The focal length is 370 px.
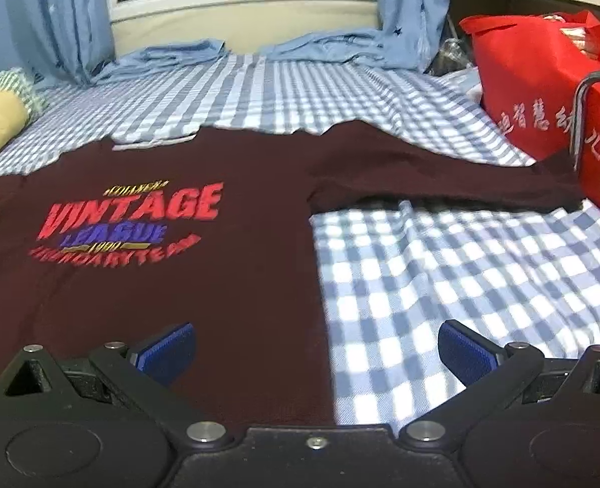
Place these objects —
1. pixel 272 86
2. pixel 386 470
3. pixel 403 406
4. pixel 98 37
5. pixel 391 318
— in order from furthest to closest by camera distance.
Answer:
pixel 98 37, pixel 272 86, pixel 391 318, pixel 403 406, pixel 386 470

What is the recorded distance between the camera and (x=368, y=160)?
518mm

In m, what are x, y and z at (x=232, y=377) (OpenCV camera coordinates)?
(-0.051, 0.100, 0.268)

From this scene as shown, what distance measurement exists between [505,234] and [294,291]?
275mm

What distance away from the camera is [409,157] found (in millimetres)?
538

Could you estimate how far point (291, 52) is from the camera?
126.7cm

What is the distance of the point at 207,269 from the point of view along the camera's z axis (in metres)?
0.368

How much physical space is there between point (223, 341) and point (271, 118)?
55.6 centimetres

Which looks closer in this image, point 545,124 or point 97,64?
point 545,124

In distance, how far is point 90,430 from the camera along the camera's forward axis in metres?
0.052

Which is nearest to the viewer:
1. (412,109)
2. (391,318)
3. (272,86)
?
(391,318)

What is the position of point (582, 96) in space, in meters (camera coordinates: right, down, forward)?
(0.388, -0.201, 0.379)

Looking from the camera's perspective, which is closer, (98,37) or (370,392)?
(370,392)

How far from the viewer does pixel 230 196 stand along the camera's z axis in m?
0.489

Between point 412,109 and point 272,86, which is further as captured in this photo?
point 272,86

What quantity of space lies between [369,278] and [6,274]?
1.421 ft

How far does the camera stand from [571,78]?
0.397 metres

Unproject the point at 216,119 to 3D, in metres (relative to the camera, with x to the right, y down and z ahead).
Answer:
(-0.179, -0.263, 0.754)

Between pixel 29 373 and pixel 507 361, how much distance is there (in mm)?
115

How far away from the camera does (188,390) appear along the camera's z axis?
0.261 m

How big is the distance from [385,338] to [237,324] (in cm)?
12.5

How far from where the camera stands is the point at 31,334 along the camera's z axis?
11.48 inches

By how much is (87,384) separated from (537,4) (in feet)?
5.007
